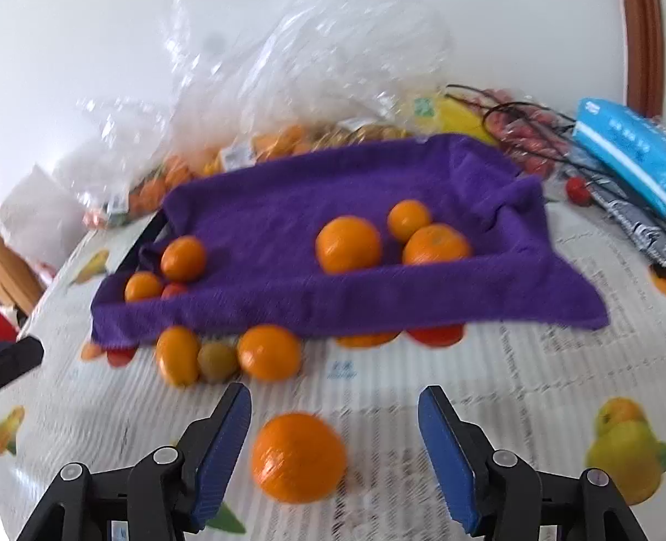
**Identify whichever of the small red fruit at (578, 188) and the small greenish fruit at (216, 360) lies farther from the camera.**
the small red fruit

**Give me the direct distance from point (485, 231) to point (231, 234). Answer in meters.**
0.23 metres

**Say whether point (390, 155) is located less than 0.63 metres from the camera that shot this.**
yes

**Answer this for the image: point (485, 231) closer to the camera than point (297, 238)?**
yes

**please estimate depth for point (231, 234)
Answer in meters.**
0.32 metres

**Next: point (307, 461) or point (357, 284), which is closer to the camera?**
point (307, 461)

**Straight-line distance, the small red fruit at (578, 188) to the small greenish fruit at (216, 360)? Answer in meters.**
0.33 metres

**Point (140, 203) — depth? Answer in meters.**
0.41 metres

